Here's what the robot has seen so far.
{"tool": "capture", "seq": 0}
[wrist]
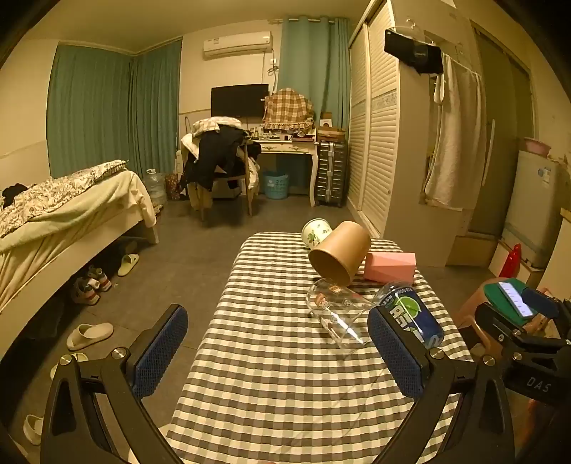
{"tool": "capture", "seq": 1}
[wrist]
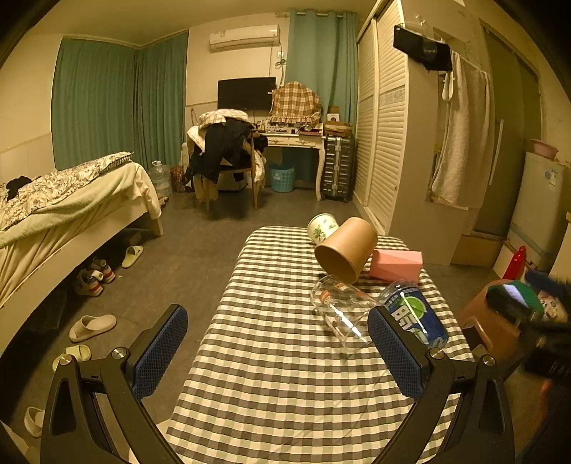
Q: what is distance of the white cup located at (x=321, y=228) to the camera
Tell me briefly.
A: 0.44 metres.
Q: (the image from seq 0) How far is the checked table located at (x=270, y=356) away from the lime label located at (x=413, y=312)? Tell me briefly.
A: 0.19 metres or so.
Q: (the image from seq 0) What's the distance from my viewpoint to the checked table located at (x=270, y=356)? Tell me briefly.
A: Roughly 0.25 metres from the viewpoint.
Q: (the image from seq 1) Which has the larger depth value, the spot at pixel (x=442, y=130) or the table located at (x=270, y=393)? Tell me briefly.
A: The spot at pixel (x=442, y=130), I'd say.
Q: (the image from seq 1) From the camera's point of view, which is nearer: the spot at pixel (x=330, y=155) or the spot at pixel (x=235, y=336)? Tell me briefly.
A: the spot at pixel (x=235, y=336)
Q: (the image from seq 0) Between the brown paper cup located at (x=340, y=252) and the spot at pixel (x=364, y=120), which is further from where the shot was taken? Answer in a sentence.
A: That would be the spot at pixel (x=364, y=120).
